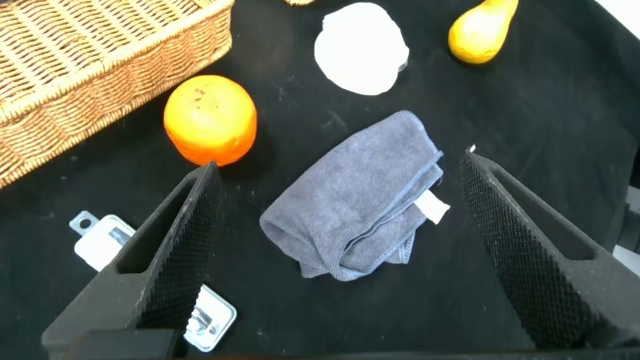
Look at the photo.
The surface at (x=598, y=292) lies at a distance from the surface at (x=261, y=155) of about 26.1 cm.
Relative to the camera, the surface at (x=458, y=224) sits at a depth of 33.3 cm.
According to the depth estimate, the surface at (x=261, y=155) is 30.0 cm from the camera.
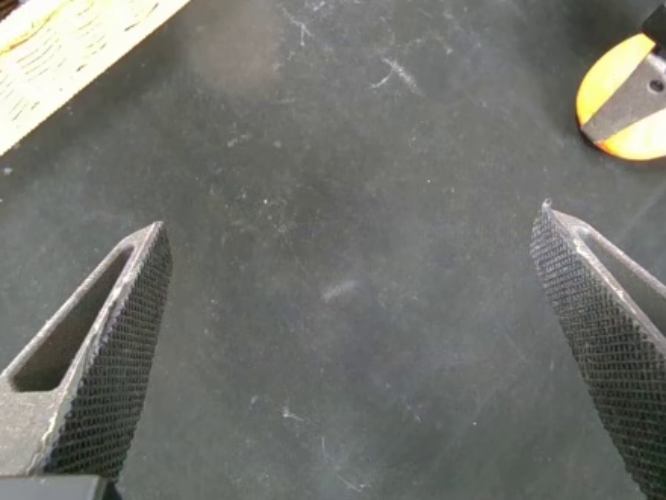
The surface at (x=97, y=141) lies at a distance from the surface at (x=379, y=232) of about 17.0 cm.
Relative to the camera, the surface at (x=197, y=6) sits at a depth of 29.9 cm.
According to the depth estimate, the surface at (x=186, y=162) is 27.7 cm from the camera.
